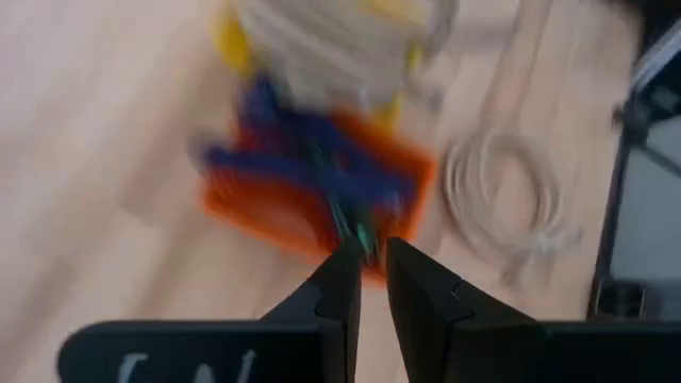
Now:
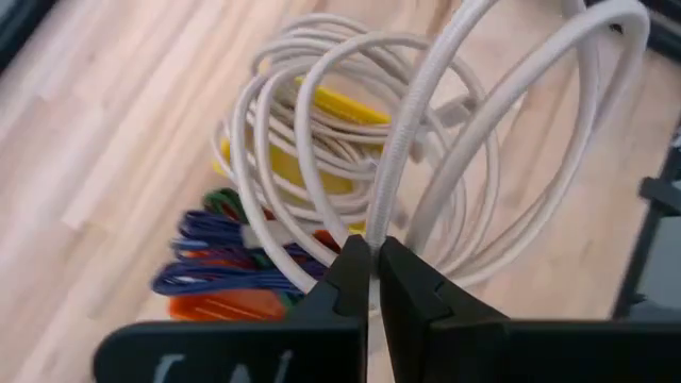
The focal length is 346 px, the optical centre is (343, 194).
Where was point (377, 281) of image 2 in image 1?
on the gripper
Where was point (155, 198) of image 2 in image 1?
[139, 118]
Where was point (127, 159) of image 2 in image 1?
[101, 71]
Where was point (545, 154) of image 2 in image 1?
[534, 96]
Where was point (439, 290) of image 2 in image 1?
on the gripper
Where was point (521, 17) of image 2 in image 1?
out of view
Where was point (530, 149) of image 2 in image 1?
[522, 90]
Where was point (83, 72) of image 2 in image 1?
out of view
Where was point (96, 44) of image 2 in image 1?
out of view
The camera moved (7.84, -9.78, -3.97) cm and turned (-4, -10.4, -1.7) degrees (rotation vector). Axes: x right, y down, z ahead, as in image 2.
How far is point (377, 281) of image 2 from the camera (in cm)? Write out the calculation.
Match in image 1: it moves with the camera, so can't triangulate
Depth by eye: about 9.5 cm
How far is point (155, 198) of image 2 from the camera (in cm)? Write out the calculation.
Match in image 1: (139, 118)
Lens distortion: small
Corrected for the turn = (139, 118) rotated by (4, 10.4, 1.7) degrees = (216, 95)
Disparity in y = 95 - 198 = -103 px
Pixels from centre = 95 - 194 = -99 px
Depth = (focal length * move down - pixels from centre * move ahead) / disparity = (346 * (-9.78) - (-99) * (-3.97)) / (-103) = (-3383.88 - 393.03) / (-103) = -3776.91 / (-103) = 36.7 cm
